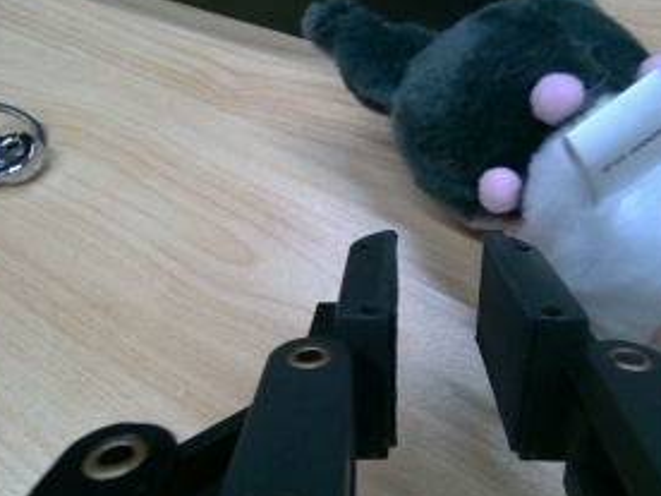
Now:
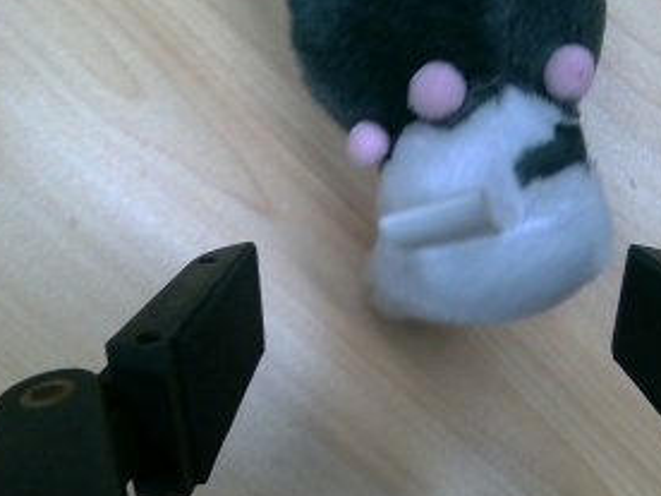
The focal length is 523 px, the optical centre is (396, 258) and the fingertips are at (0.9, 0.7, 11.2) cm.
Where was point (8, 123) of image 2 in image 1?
[125, 308]
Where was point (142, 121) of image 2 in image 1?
[255, 279]
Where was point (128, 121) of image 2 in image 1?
[242, 282]
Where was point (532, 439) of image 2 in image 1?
out of view
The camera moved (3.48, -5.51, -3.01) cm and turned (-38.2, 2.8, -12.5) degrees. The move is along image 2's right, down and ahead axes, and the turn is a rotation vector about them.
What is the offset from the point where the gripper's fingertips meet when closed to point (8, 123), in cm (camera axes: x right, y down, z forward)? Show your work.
In image 1: (125, 308)
Lens distortion: small
With the camera's turn undone = (125, 308) rotated by (38.2, -2.8, 12.5) degrees = (62, -169)
Parallax in y = -169 - 123 = -292 px
Pixels from centre = -169 - 258 = -427 px
Depth = (focal length × move down - pixels from centre × move ahead) / parallax = (523 × (-5.51) - (-427) × (-3.01)) / (-292) = (-2881.73 - 1285.27) / (-292) = -4167 / (-292) = 14.3 cm
Right of the camera = (x - centre x) × depth / focal length = (8 - 396) × 14.3 / 523 = -10.6 cm
Down from the camera = (y - centre y) × depth / focal length = (123 - 258) × 14.3 / 523 = -3.7 cm
Offset = (right, down, depth) - fingertips = (-10.6, -3.7, 14.3) - (0.9, 0.7, 11.2) = (-11.5, -4.4, 3.1) cm
Would the fingertips close on that exact spot? no
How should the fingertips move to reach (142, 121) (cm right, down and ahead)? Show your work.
In image 1: (255, 279)
Lens distortion: small
With the camera's turn undone = (255, 279) rotated by (38.2, -2.8, 12.5) degrees = (230, -170)
Parallax in y = -170 - 121 = -291 px
Pixels from centre = -170 - 258 = -428 px
Depth = (focal length × move down - pixels from centre × move ahead) / parallax = (523 × (-5.51) - (-428) × (-3.01)) / (-291) = (-2881.73 - 1288.28) / (-291) = -4170.01 / (-291) = 14.3 cm
Right of the camera = (x - centre x) × depth / focal length = (142 - 396) × 14.3 / 523 = -6.9 cm
Down from the camera = (y - centre y) × depth / focal length = (121 - 258) × 14.3 / 523 = -3.7 cm
Offset = (right, down, depth) - fingertips = (-6.9, -3.7, 14.3) - (0.9, 0.7, 11.2) = (-7.8, -4.4, 3.1) cm
Would the fingertips close on that exact spot? no
